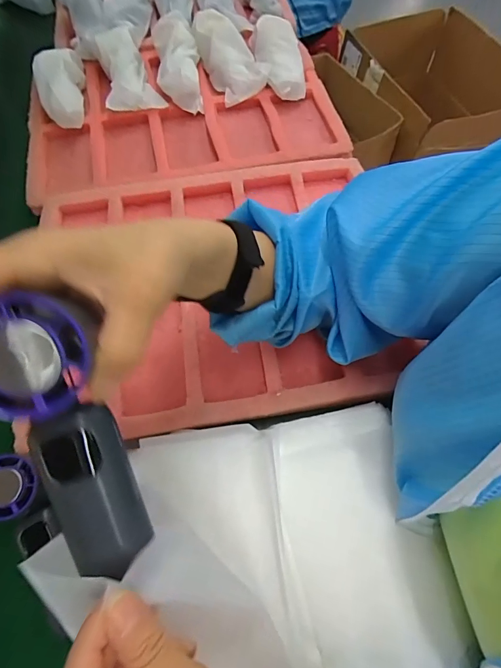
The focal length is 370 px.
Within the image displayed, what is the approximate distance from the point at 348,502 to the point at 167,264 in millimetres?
247

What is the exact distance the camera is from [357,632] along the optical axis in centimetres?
28.2

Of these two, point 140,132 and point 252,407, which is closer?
point 252,407

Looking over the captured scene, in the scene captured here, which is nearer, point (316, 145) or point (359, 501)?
point (359, 501)

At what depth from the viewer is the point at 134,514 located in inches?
7.81

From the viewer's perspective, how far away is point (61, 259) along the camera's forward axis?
17.4cm

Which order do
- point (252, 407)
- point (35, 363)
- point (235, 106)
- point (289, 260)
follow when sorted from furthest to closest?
point (235, 106)
point (252, 407)
point (289, 260)
point (35, 363)

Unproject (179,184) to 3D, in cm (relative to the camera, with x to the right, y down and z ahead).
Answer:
(-9.3, -19.6, 49.2)

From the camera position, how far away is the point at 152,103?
57.1 centimetres

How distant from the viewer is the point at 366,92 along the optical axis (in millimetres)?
1056

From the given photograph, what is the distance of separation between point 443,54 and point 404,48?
146 millimetres

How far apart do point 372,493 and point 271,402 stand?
4.70 inches

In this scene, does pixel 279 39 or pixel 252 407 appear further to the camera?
pixel 279 39

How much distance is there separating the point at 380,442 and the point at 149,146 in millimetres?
522

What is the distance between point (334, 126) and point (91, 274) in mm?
532

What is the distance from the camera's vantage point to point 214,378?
1.348 feet

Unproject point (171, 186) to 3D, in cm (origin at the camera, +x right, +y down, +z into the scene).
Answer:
(-10.4, -19.4, 49.1)

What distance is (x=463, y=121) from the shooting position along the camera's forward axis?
938mm

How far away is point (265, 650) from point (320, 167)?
1.715 ft

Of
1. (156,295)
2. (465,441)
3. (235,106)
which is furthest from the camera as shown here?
(235,106)

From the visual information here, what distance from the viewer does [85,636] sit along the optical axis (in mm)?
166

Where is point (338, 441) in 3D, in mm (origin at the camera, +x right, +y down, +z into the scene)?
(80, 98, 344)

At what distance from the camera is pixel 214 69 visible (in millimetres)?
609
